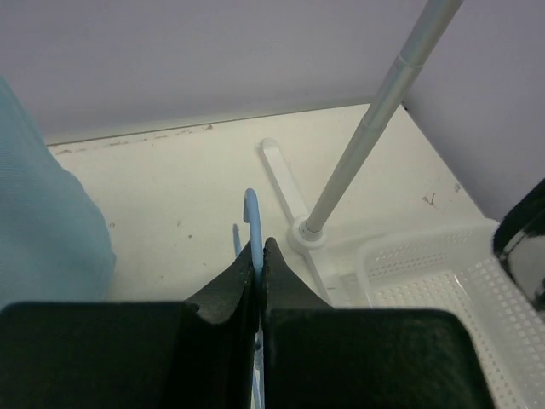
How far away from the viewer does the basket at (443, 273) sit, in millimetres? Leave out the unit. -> 533
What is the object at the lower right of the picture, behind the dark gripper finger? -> A white perforated plastic basket.
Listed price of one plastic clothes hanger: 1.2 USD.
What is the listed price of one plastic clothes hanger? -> The listed price of one plastic clothes hanger is 1.2 USD.
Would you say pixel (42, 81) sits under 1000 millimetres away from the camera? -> yes
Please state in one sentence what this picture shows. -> A dark gripper holds a slender light blue item above a worn, pale surface, with a rack-like pole and base, a white perforated container and a blue fabric-like item nearby.
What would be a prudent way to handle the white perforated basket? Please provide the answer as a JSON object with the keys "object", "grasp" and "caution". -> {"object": "white perforated basket", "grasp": "pinch the rim from above", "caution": "use moderate force so that the thin wall does not bend"}
